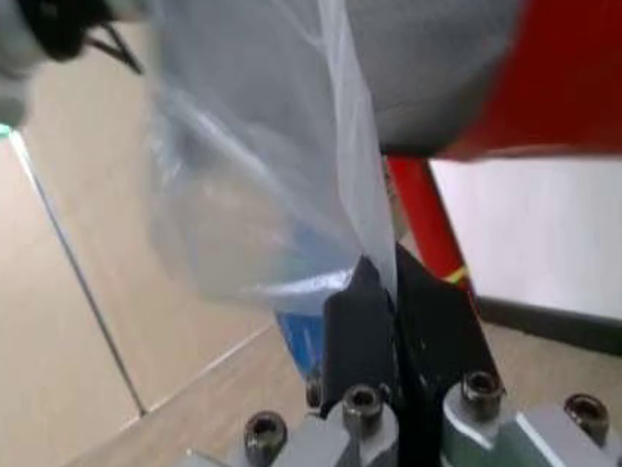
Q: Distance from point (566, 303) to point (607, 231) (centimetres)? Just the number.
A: 16.7
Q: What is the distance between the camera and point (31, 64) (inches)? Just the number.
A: 12.1
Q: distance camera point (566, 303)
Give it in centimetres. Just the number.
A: 76.8
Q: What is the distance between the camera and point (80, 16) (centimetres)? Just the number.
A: 29.7
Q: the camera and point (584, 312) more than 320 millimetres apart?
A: Yes
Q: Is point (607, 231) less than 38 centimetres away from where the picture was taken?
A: No
